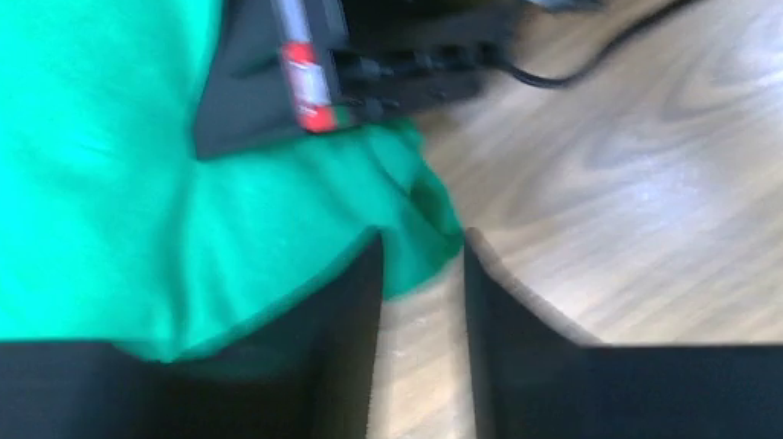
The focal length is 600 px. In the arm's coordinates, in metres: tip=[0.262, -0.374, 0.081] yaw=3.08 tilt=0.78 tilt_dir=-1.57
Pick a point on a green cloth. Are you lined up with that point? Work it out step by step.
Green cloth: pixel (93, 229)
Going straight down, the gripper lands at: (437, 206)
Gap right in the image ≈ -0.120 m
Gap up in the image ≈ -0.007 m
Image right, in the arm's axes = (cos(yaw), sin(yaw)) = (cos(3.08), sin(3.08)) = (-0.998, 0.062)
Image up, in the arm's axes = (-sin(yaw), cos(yaw)) = (-0.062, -0.998)
Move = gap right · image right + gap up · image up = -0.120 · (-0.998, 0.062) + (-0.007) · (-0.062, -0.998) = (0.120, 0.000) m
New position = tip + move = (0.262, -0.374) + (0.120, 0.000) = (0.382, -0.374) m
Distance to move = √(0.120² + 0.000²) = 0.120 m
Lined up (within 0.02 m)? 0.120 ≥ 0.02, so no
